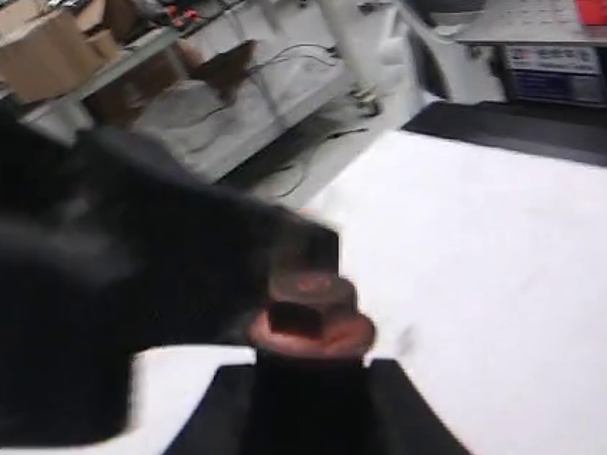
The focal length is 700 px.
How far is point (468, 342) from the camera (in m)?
0.51
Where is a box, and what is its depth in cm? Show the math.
Location: (46, 59)
Edge pixels: (5, 82), (84, 37)
Span in pixels = √((84 - 5)² + (82 - 37)²) = 91 px
Physical span ≈ 25.8 cm
Depth = focal length × physical span / span in pixels = 700 × 25.8 / 91 = 198.5 cm
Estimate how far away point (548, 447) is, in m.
0.41
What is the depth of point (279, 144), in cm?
266.6
